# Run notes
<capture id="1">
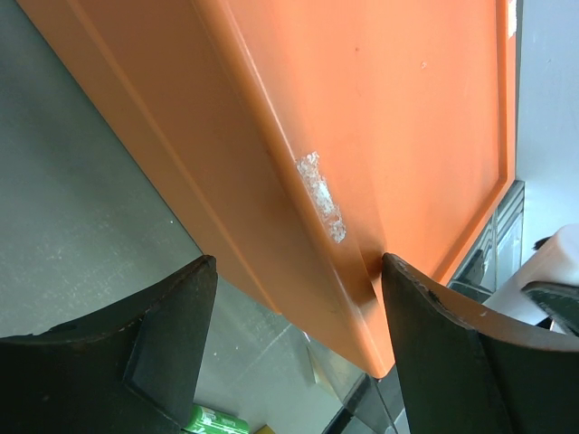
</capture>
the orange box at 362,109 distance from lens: 11.2 cm.
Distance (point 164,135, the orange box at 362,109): 7.7 cm.
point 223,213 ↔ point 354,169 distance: 6.4 cm.
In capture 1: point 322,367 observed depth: 38.4 cm.
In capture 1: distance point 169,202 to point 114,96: 7.6 cm.
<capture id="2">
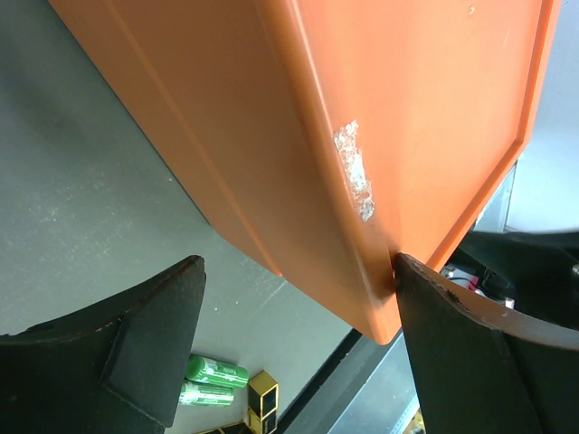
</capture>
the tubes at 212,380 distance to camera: 29.1 cm.
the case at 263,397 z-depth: 34.8 cm.
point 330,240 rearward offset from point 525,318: 3.3 cm.
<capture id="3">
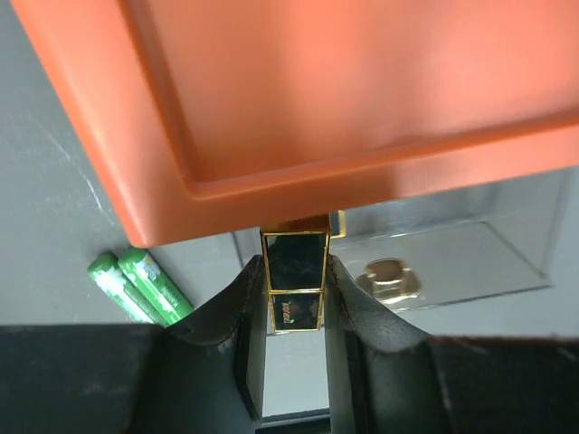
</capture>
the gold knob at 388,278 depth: 20.8 cm.
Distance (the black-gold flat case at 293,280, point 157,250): 13.9 cm.
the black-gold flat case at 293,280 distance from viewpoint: 13.6 cm.
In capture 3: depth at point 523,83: 6.2 cm.
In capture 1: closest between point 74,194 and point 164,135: Point 164,135.
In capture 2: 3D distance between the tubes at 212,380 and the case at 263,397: 8.1 cm.
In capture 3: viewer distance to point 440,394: 3.2 cm.
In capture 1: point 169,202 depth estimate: 21.2 cm.
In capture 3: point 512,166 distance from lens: 6.6 cm.
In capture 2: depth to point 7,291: 17.7 cm.
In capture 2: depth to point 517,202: 84.7 cm.
